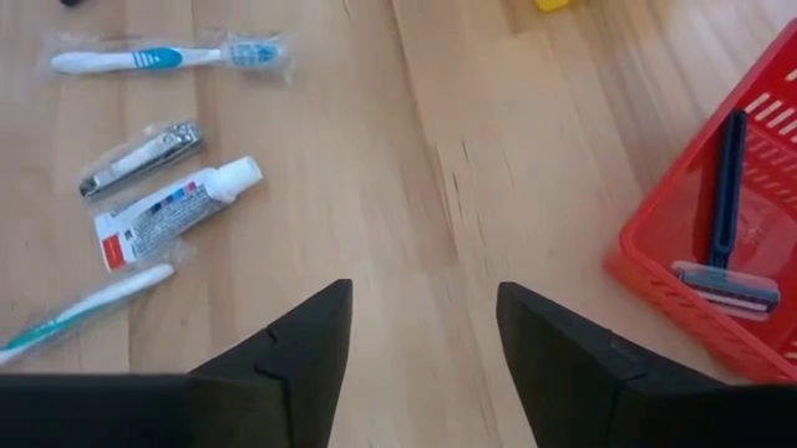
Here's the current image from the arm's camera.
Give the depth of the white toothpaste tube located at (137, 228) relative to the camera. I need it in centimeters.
approx. 22.7 centimeters
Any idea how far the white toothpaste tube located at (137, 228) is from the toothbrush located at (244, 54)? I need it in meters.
approx. 0.121 meters
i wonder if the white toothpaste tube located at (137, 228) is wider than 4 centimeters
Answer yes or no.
no
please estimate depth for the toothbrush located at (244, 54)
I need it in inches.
approx. 9.7 inches
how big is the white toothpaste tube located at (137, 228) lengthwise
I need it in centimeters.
approx. 10.2 centimeters
